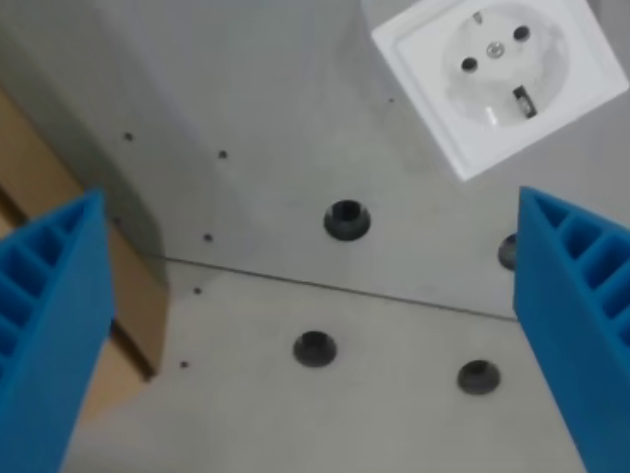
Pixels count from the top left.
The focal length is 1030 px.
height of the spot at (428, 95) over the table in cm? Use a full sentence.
The spot at (428, 95) is 4.5 cm above the table.

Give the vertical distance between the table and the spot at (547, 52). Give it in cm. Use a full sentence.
The spot at (547, 52) is 3.8 cm above the table.

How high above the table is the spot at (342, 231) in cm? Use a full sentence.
The spot at (342, 231) is 0.0 cm above the table.

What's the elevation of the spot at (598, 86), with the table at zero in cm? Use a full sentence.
Relative to the table, the height of the spot at (598, 86) is 4.7 cm.

